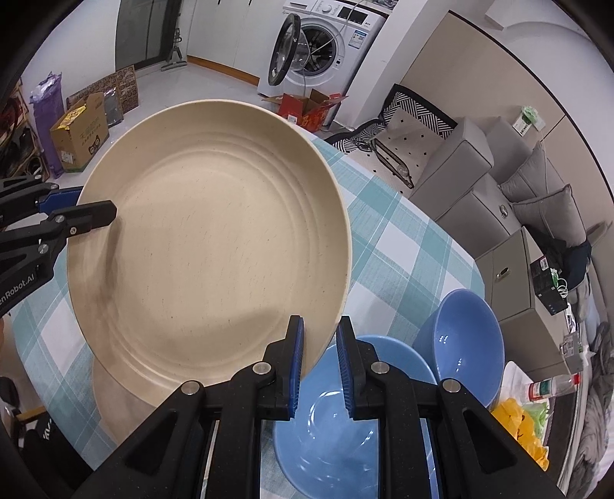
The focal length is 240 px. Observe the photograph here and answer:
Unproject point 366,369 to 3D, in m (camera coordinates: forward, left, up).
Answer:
(0.078, -0.017, -0.037)

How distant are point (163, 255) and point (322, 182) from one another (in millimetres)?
110

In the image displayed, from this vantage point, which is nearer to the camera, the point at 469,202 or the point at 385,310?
the point at 385,310

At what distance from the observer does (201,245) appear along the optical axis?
13.3cm

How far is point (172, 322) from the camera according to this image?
0.127 m

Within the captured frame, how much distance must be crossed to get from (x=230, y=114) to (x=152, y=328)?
0.483ft

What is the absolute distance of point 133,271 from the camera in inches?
4.88

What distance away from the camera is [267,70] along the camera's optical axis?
3.725 ft

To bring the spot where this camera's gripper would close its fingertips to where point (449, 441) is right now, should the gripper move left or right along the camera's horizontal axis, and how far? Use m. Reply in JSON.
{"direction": "right", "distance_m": 0.036}

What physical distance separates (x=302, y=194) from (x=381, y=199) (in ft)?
1.100

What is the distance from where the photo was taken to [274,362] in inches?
3.22

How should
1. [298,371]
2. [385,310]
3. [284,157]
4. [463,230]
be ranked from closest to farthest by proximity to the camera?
[298,371]
[284,157]
[385,310]
[463,230]

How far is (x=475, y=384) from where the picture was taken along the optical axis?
25.4 centimetres

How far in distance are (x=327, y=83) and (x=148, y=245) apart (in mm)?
1400

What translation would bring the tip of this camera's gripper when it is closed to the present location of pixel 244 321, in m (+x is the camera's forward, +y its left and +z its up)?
(0.005, 0.045, 0.003)

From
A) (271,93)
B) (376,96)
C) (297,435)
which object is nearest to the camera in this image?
(297,435)

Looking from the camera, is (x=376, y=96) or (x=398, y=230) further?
(x=376, y=96)

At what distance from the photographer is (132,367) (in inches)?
4.30

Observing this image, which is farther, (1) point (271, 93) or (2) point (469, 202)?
(1) point (271, 93)

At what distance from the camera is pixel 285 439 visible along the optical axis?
6.13 inches

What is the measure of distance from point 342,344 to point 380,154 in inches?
60.30

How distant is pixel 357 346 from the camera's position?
0.091 metres

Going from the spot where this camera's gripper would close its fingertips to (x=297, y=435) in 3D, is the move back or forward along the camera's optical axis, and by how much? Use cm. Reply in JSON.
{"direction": "forward", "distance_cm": 6.2}

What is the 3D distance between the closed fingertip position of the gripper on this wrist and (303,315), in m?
0.013

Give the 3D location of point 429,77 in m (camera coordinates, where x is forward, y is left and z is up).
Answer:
(1.109, -0.771, 1.309)

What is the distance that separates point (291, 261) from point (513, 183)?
1605 millimetres

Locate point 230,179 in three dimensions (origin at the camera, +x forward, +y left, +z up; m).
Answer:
(0.137, 0.057, 0.055)
